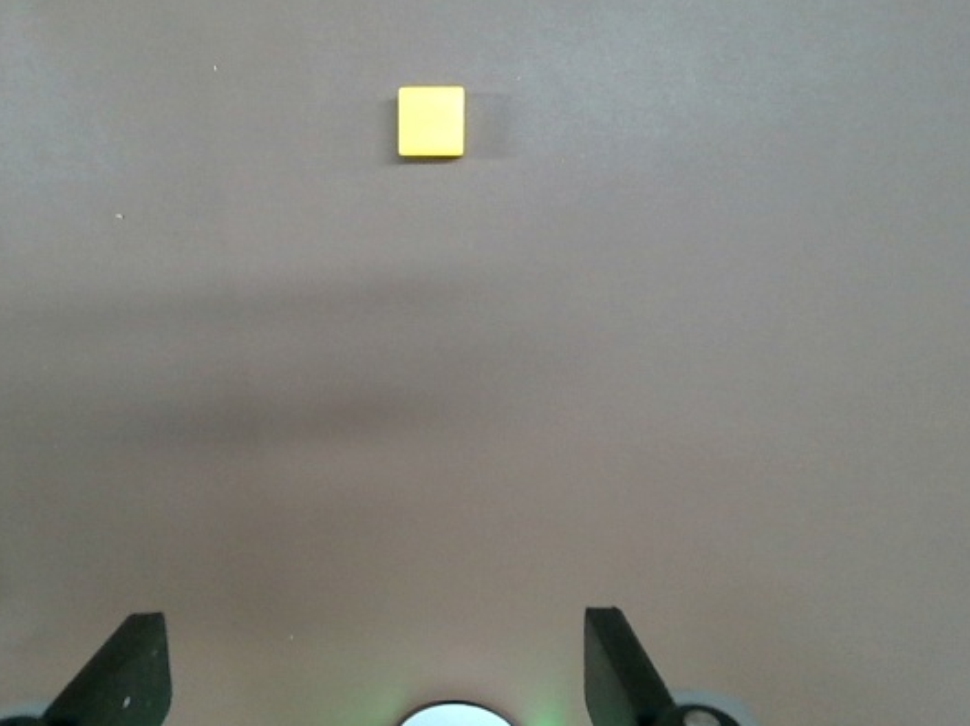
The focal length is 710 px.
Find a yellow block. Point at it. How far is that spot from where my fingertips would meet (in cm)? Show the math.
Where the fingertips would meet: pixel (377, 620), depth ≈ 16.4 cm
Yellow block: pixel (429, 108), depth ≈ 53.7 cm
Ahead = object depth - fingertip depth = 53.7 - 16.4 = 37.3 cm
Right of the fingertips ≈ 1.5 cm
Down from the fingertips ≈ -25.3 cm
Distance = √(ahead² + right² + down²) = √(37.3² + 1.5² + (-25.3)²) = 45.1 cm
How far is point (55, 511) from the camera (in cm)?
70.7
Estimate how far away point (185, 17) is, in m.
0.58
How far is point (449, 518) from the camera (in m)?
0.67
